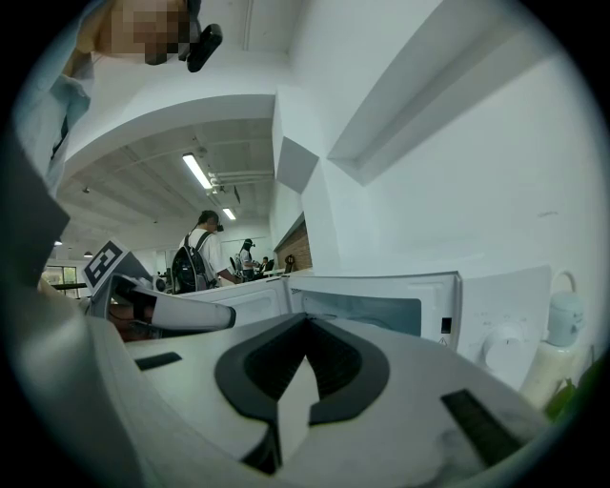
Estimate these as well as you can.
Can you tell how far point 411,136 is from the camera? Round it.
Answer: 33 centimeters
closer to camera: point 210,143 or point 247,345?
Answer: point 247,345
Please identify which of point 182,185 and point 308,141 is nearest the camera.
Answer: point 308,141
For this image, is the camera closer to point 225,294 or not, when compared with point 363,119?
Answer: yes
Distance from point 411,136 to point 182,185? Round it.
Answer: 410 centimeters
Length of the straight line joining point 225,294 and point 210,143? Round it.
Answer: 265 centimeters
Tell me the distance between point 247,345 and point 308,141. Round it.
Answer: 72 centimeters
